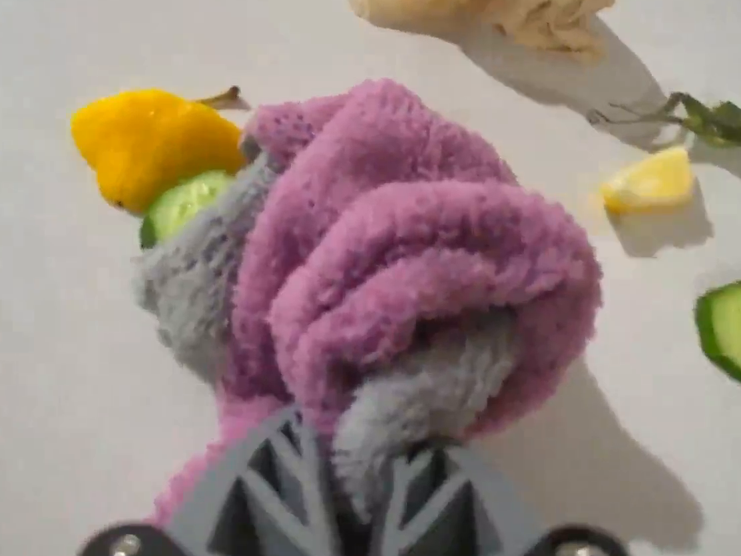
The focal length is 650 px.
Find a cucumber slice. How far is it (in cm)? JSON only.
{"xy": [187, 208], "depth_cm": 12.6}
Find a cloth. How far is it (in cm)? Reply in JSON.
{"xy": [409, 252], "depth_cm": 9.7}
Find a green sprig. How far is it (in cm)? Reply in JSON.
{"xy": [714, 126], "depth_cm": 17.7}
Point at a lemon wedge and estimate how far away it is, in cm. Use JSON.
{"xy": [648, 181], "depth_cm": 15.7}
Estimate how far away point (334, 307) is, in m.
0.096
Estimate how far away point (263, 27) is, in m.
0.171
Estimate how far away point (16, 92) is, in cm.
14.7
